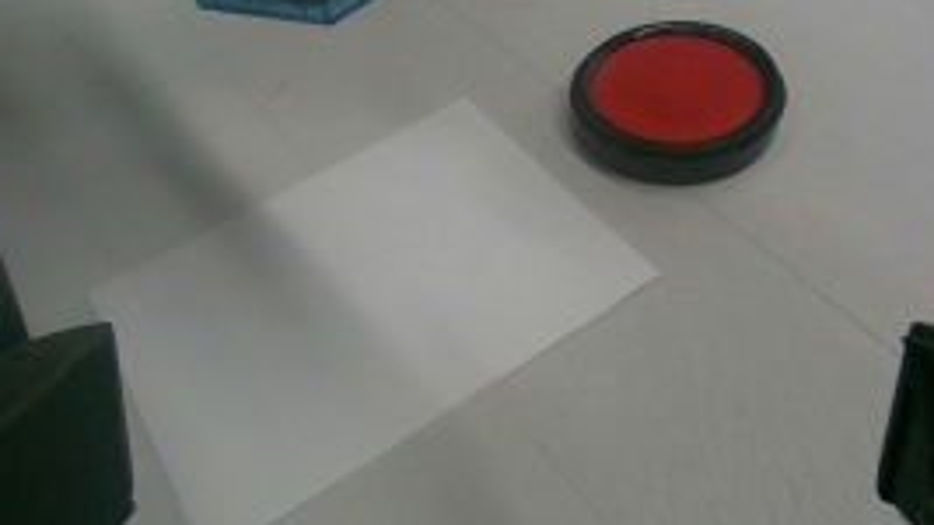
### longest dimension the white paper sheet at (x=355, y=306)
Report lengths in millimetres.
about 147 millimeters

